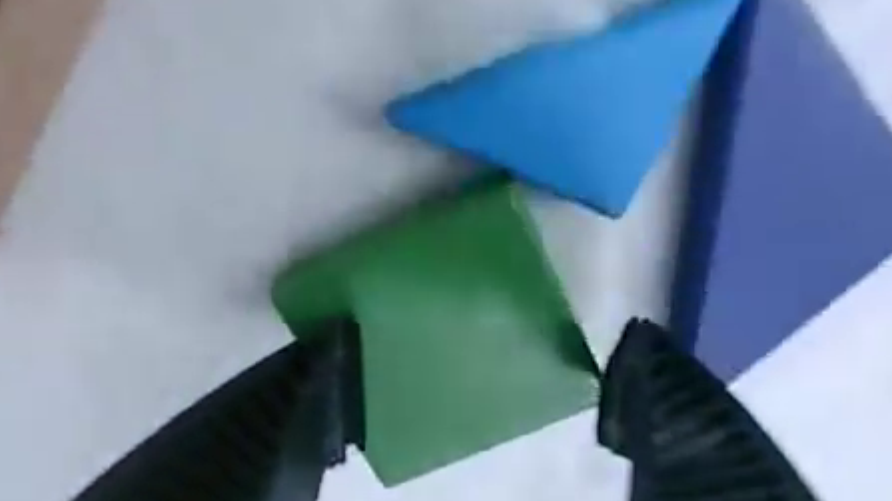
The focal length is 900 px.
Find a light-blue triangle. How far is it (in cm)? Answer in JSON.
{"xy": [573, 108], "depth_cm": 10.8}
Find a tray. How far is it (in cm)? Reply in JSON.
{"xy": [26, 130], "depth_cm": 10.3}
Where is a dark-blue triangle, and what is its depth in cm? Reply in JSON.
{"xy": [803, 176], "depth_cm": 11.9}
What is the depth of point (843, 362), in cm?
13.7
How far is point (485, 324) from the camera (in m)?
0.118
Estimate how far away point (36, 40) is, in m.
0.101
